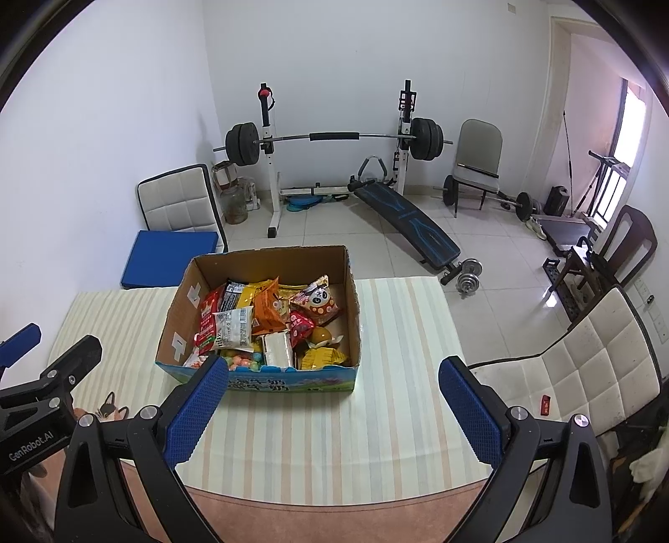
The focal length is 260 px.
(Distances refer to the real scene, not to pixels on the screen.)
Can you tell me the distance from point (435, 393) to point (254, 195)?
213.0 centimetres

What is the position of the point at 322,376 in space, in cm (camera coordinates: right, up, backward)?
(-1.4, -13.5, -35.5)

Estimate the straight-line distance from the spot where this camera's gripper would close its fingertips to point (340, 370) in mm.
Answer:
228

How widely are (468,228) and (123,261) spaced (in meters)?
2.300

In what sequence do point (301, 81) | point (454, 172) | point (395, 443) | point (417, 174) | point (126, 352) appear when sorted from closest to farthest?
point (395, 443)
point (126, 352)
point (301, 81)
point (454, 172)
point (417, 174)

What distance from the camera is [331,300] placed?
18.74 inches

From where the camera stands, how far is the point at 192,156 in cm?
138.7

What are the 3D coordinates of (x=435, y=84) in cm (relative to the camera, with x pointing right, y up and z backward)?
(77.3, 149.8, -139.0)

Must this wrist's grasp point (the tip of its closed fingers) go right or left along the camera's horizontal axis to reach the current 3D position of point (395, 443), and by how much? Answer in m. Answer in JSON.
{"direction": "right", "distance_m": 0.101}

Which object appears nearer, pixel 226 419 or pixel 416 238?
pixel 226 419

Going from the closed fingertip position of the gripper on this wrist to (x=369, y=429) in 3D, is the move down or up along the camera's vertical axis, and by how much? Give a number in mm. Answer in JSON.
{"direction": "down", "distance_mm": 203}

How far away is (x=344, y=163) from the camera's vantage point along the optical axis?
6.372 feet

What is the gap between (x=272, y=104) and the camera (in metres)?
1.422

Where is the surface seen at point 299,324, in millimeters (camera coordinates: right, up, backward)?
(-56, -69, -429)

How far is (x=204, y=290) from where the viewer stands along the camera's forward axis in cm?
53.3

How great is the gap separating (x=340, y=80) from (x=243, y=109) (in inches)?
30.23

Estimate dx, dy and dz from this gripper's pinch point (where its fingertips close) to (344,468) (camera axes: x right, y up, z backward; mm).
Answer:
(17, -254, -199)

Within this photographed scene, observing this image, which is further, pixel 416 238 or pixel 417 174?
pixel 417 174

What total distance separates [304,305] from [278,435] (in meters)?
0.236

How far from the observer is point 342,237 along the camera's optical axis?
1823 millimetres

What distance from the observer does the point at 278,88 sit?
1.466 metres

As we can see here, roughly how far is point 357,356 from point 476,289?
132.7cm

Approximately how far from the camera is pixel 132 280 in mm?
856

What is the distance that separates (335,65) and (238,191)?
1.250 meters

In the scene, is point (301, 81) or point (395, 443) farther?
point (301, 81)

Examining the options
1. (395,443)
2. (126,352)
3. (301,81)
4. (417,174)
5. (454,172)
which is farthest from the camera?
(417,174)

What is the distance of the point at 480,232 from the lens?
6.058 ft
